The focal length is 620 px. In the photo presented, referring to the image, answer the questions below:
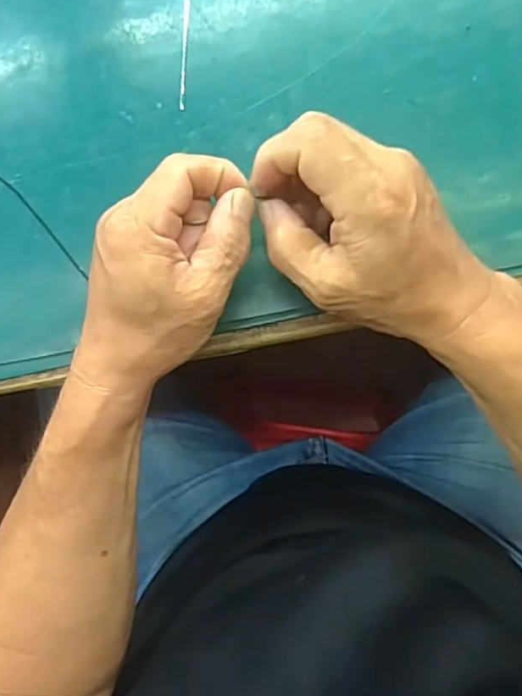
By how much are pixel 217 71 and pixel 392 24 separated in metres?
0.104

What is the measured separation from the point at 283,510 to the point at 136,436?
0.176 meters

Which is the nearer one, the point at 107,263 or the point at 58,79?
the point at 107,263

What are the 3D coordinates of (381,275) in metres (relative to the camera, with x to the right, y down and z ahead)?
(0.054, -0.033, 0.286)

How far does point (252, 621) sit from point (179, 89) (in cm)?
29.7

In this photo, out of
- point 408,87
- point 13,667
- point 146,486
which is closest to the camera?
point 13,667

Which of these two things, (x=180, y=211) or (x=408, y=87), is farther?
(x=408, y=87)

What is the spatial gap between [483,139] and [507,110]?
21mm

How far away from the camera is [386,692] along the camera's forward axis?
270mm

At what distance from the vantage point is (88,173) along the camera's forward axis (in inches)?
14.36

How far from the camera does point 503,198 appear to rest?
0.361m

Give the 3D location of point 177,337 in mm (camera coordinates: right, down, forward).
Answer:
(-42, -5, 299)

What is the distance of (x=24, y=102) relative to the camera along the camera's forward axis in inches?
14.31

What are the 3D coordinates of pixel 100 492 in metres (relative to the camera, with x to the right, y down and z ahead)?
(-0.086, 0.077, 0.323)

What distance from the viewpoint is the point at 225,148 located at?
36.5 cm

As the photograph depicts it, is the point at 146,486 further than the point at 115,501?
Yes

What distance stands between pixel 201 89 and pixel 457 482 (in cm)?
39.9

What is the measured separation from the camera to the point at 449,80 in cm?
36.0

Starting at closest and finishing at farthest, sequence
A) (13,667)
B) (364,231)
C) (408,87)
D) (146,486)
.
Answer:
(364,231), (13,667), (408,87), (146,486)

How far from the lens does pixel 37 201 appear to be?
365mm

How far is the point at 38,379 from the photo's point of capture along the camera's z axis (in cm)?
36.2

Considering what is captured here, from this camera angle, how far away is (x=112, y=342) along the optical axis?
0.296 metres

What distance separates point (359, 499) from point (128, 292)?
260 mm
